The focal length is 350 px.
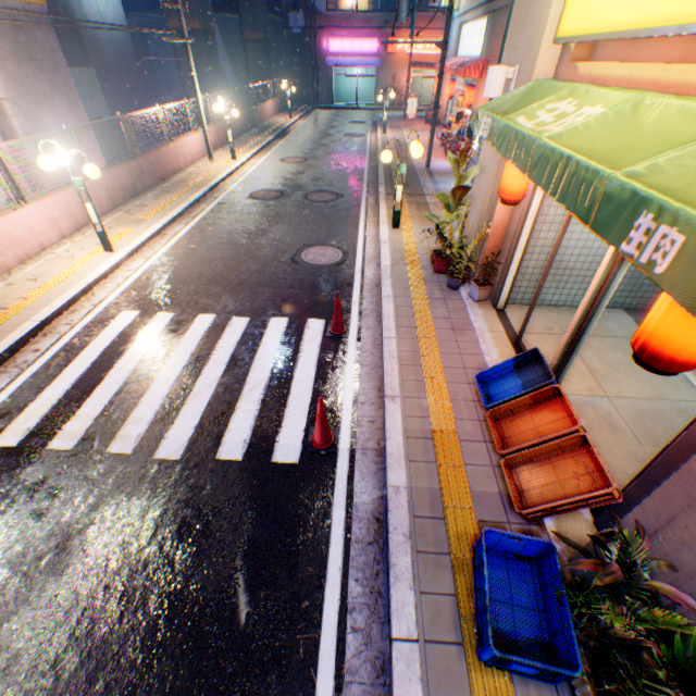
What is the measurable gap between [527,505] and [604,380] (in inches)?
111

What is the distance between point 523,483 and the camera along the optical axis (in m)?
3.94

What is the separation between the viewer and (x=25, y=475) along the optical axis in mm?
4254

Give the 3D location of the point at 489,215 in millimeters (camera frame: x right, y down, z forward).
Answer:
(2638, -2456, 6469)

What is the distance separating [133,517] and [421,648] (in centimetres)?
323

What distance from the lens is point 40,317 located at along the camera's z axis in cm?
645

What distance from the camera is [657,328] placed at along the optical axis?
254cm

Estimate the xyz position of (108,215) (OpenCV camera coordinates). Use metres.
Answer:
(-7.18, -3.95, 10.41)

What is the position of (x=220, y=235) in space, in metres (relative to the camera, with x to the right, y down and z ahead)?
(-3.67, -3.24, 10.01)

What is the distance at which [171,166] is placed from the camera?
13703 mm

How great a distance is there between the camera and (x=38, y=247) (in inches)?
327

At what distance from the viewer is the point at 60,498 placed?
4043 mm

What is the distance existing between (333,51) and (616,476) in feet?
135

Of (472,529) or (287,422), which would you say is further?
(287,422)

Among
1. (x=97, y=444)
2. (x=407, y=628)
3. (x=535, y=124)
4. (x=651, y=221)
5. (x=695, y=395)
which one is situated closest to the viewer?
(x=651, y=221)

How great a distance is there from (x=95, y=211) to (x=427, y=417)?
28.1 ft

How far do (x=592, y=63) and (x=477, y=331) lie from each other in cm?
379

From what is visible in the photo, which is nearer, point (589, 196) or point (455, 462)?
point (589, 196)

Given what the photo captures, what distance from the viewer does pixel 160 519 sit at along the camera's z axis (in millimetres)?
3879

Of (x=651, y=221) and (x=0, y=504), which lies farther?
(x=0, y=504)

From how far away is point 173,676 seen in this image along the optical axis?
2.90 m

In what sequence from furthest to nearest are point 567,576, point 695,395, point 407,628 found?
point 695,395, point 567,576, point 407,628

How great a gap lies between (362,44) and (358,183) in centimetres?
2769
